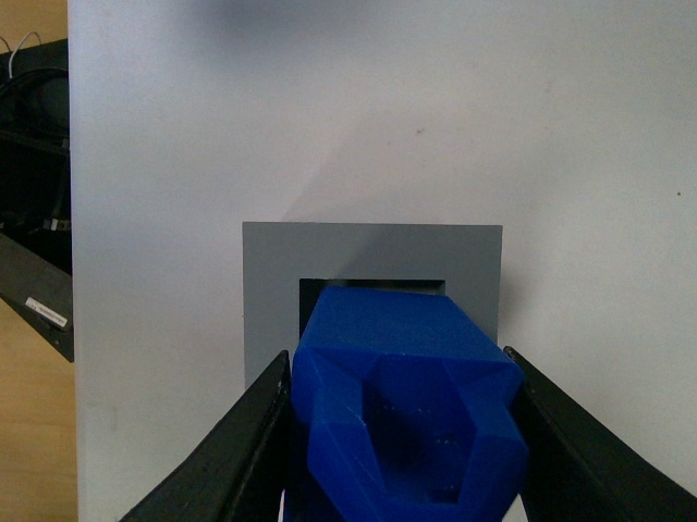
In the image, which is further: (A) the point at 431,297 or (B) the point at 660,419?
(B) the point at 660,419

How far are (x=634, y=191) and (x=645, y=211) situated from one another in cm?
1.2

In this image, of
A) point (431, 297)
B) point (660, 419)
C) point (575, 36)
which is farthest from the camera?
point (660, 419)

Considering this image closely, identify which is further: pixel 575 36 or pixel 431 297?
pixel 575 36

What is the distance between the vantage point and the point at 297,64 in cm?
22.6

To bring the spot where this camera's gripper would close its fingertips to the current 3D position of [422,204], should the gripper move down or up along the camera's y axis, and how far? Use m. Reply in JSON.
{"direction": "up", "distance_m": 0.055}

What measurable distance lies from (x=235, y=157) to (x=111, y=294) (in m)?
0.10

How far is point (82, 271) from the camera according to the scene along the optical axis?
9.03 inches

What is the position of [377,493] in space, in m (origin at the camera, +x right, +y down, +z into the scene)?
(0.004, 0.033, 0.063)

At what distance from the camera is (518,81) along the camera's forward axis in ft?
0.75

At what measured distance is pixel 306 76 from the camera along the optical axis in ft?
0.74

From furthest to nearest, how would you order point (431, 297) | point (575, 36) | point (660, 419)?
point (660, 419)
point (575, 36)
point (431, 297)

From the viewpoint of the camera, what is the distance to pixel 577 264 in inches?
9.28

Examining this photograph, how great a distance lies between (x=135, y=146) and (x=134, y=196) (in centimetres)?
2.6

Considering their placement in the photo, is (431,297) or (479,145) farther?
(479,145)

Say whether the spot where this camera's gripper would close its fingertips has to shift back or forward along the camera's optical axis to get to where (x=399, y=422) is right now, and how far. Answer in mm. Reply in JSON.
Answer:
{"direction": "back", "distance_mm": 21}

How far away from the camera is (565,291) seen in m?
0.24

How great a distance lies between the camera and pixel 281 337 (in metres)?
0.15

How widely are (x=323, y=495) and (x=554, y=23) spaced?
0.25m

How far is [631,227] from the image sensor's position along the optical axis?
0.23m

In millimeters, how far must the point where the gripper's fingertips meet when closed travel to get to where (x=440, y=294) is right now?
59

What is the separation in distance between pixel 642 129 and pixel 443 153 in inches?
4.23

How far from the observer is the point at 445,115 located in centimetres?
22.9

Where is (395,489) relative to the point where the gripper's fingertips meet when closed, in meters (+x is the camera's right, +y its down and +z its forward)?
(-0.001, 0.012, -0.034)

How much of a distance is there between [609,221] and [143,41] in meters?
0.27

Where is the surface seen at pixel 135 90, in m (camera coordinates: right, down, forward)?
(-0.111, -0.092, 0.224)

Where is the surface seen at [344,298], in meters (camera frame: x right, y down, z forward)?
(-0.001, 0.010, 0.131)
